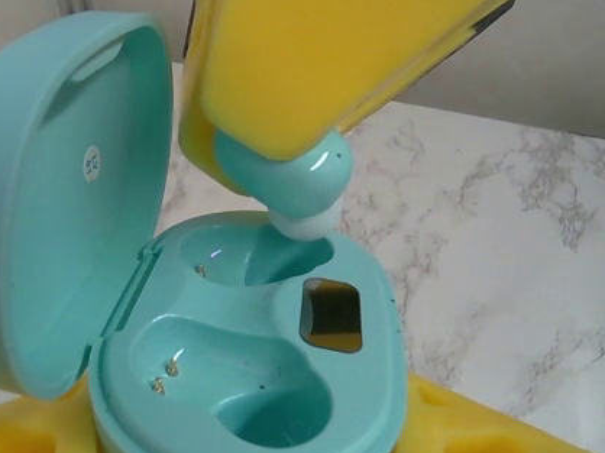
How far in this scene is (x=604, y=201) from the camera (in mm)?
551

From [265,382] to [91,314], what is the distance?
0.027m

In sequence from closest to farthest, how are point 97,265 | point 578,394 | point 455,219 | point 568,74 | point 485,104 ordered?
point 97,265
point 578,394
point 455,219
point 568,74
point 485,104

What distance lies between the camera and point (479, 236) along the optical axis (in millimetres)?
506

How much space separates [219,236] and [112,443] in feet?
0.145

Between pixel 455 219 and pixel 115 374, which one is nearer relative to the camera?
pixel 115 374

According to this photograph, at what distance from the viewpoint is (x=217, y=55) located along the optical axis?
0.070 meters

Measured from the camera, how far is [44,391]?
0.208ft

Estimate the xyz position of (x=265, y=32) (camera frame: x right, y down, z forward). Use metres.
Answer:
(-0.005, -0.023, 0.068)

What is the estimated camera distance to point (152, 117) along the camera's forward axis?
95 millimetres

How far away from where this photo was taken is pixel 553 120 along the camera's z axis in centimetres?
70.8

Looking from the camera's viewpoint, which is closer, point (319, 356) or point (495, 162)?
point (319, 356)

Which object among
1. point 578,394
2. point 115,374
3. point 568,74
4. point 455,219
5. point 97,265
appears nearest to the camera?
point 115,374

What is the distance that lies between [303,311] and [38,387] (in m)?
0.037

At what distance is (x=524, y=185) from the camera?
1.846ft

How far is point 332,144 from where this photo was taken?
0.268ft

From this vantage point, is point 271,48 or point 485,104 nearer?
point 271,48

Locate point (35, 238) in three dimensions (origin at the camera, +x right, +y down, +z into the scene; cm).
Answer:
(-3.3, 0.1, 6.6)

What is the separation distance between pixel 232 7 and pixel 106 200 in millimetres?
38

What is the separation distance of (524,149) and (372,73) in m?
0.581

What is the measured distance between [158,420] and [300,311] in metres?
0.028

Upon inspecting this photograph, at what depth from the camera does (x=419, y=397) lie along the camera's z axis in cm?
8.0

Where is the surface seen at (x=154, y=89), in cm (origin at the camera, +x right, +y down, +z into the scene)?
(-2.4, -2.2, 9.0)
